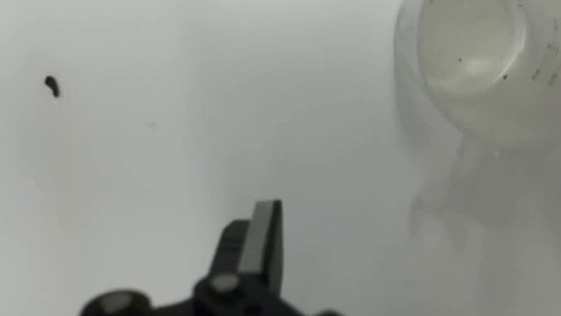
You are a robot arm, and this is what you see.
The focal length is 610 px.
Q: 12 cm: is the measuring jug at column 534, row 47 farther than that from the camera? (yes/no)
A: Yes
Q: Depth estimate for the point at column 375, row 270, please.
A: Approximately 31.2 cm
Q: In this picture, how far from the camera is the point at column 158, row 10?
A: Approximately 29.0 cm
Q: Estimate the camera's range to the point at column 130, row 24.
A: Approximately 29.2 cm
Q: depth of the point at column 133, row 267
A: Approximately 31.8 cm
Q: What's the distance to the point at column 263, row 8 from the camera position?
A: Approximately 28.7 cm
